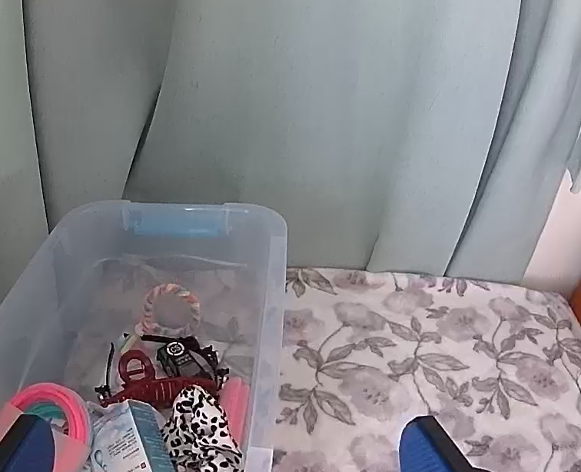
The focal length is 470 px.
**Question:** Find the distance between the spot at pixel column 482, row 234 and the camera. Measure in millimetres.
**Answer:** 560 millimetres.

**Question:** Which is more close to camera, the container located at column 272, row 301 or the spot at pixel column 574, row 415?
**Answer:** The container located at column 272, row 301.

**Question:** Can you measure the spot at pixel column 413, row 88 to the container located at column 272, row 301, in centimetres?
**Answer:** 26.9 centimetres.

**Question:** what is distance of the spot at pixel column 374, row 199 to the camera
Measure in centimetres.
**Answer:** 54.0 centimetres.

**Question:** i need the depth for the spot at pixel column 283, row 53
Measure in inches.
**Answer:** 15.8 inches.

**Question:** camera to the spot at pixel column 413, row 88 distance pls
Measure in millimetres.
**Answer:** 451 millimetres.

